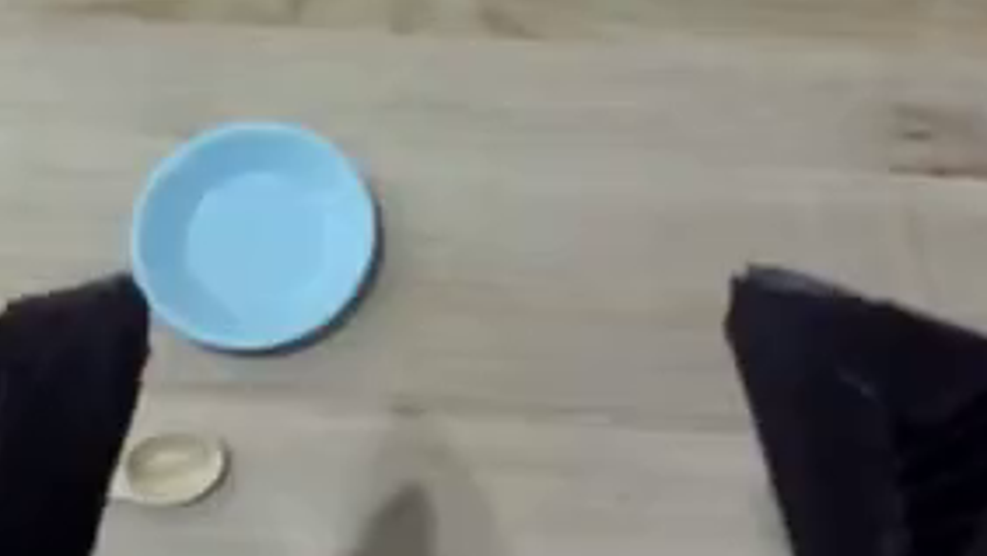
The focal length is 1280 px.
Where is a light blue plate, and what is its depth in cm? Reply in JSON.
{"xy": [253, 215], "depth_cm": 41.9}
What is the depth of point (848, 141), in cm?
42.5
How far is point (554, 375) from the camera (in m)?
0.399
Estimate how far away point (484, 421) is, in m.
0.394
